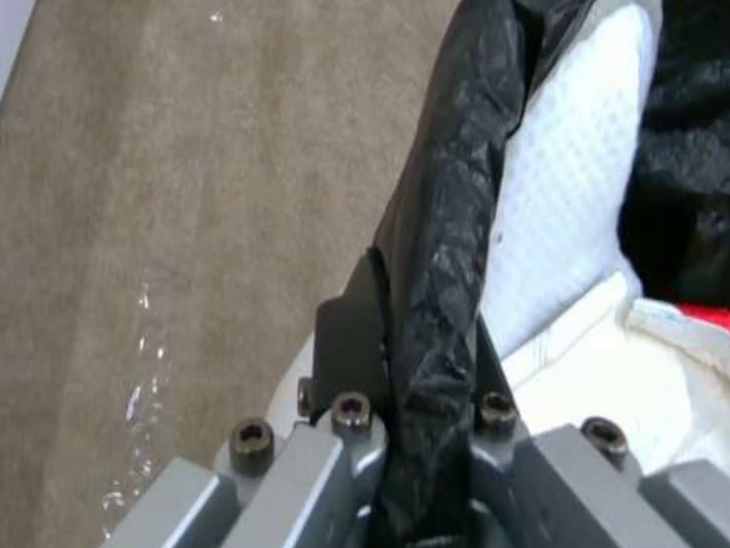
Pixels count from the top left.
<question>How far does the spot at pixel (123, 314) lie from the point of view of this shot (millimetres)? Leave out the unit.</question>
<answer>538</answer>
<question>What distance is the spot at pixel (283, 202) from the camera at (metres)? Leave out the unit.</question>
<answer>0.648</answer>
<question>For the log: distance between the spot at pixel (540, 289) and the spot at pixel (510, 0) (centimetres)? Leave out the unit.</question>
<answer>7.6</answer>
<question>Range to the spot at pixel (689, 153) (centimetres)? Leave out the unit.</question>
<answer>17.8</answer>
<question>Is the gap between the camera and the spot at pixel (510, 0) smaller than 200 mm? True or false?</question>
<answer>True.</answer>
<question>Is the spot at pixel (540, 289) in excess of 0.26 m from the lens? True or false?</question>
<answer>False.</answer>
